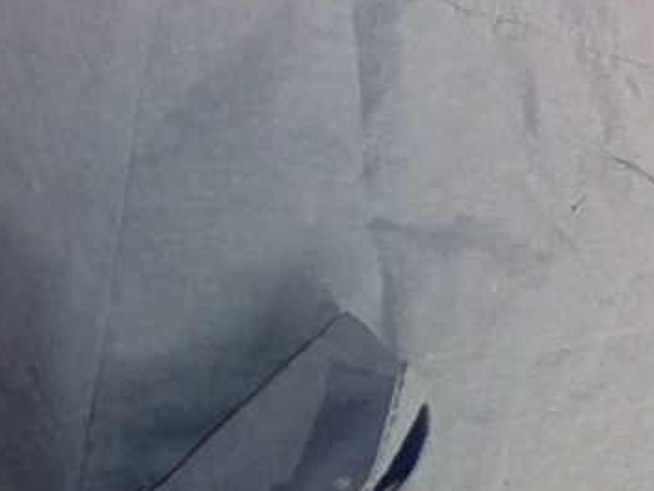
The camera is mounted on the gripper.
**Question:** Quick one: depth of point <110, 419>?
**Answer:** 11.5 cm.

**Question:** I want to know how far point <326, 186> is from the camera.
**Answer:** 15.1 cm.

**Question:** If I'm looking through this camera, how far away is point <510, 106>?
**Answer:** 19.6 cm.

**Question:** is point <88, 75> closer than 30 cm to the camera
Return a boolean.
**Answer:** True

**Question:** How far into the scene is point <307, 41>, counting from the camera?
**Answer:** 15.2 cm.

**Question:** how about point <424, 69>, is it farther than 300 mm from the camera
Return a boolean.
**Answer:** False

